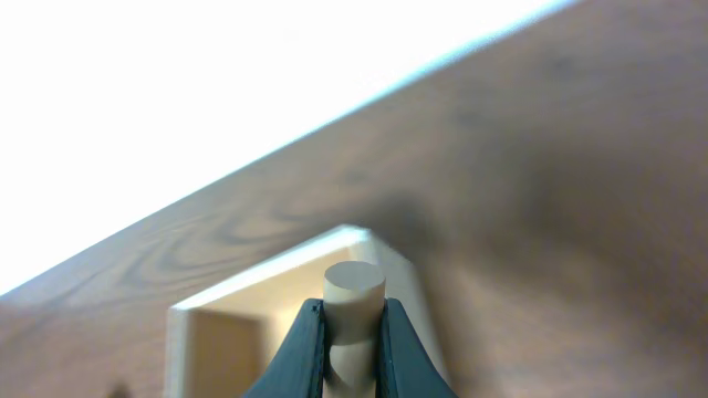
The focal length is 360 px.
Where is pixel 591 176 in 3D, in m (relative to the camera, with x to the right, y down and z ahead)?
(0.195, -0.017, 0.288)

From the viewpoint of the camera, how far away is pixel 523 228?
11.71 inches

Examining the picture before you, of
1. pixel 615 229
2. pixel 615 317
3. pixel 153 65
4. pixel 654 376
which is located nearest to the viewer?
pixel 654 376

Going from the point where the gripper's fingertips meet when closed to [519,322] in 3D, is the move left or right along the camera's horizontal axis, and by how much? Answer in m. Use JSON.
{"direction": "right", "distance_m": 0.129}

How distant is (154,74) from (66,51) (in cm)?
7.4

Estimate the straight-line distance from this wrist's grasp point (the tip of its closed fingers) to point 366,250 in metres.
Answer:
0.157

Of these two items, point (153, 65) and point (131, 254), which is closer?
point (153, 65)

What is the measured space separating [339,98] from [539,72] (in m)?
0.217

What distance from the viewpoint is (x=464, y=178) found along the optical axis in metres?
0.342

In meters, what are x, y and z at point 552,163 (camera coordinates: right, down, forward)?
(0.174, -0.030, 0.308)

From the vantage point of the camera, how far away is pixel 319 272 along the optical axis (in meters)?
0.294

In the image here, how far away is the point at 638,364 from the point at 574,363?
0.036 meters

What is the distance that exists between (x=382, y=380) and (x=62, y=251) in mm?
812

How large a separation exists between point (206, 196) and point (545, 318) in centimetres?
45.7

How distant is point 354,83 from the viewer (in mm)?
419

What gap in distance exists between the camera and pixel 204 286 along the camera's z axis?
0.454m

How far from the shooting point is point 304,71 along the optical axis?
39.4 cm

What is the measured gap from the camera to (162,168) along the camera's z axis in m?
0.501

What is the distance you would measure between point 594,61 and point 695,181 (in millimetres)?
137

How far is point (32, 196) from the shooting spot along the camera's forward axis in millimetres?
514

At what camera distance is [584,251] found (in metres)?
0.269

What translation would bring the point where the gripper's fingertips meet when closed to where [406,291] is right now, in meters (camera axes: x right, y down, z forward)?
(0.048, 0.045, 0.209)

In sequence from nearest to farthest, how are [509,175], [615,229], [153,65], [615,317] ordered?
[615,317] < [615,229] < [509,175] < [153,65]

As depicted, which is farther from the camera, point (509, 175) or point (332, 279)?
point (509, 175)

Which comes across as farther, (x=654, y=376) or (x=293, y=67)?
(x=293, y=67)

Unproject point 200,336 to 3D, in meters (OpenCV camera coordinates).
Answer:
(-0.128, 0.119, 0.306)

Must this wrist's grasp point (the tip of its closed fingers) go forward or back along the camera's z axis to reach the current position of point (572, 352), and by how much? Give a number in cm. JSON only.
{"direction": "forward", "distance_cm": 15.3}
